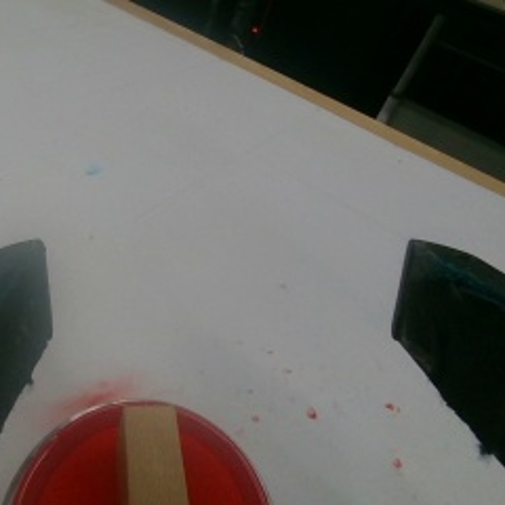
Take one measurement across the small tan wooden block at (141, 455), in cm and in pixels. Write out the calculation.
Real span ≈ 1.7 cm
Endpoints: (118, 455), (182, 455)
Span in pixels = 182 − 118 = 64 px
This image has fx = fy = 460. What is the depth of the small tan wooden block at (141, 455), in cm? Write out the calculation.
Depth = focal length × real span ÷ span in pixels = 460 × 1.7 ÷ 64 = 12.2 cm
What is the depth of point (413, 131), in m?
1.530
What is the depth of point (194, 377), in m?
0.185
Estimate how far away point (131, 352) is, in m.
0.187
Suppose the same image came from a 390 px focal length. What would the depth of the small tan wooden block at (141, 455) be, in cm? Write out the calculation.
Depth = focal length × real span ÷ span in pixels = 390 × 1.7 ÷ 64 = 10.4 cm
